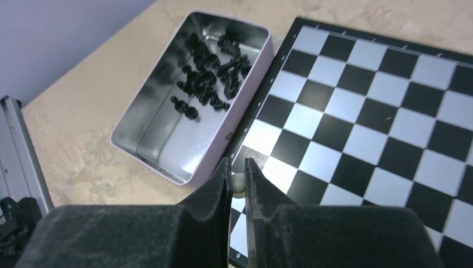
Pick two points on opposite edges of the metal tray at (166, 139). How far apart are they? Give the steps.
Physical size ~ 20.3 cm
Edges: (149, 166), (242, 21)
Apparent size = sqrt((242 - 149)**2 + (166 - 21)**2) = 172 px
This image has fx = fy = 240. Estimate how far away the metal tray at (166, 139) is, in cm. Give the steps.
Distance = focal length * physical size / apparent size = 240 * 20.3 / 172 = 28.3 cm
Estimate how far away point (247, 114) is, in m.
0.271
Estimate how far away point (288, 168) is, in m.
0.241
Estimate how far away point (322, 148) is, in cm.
23.9
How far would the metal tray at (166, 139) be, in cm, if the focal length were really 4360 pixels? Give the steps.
Distance = focal length * physical size / apparent size = 4360 * 20.3 / 172 = 514.6 cm
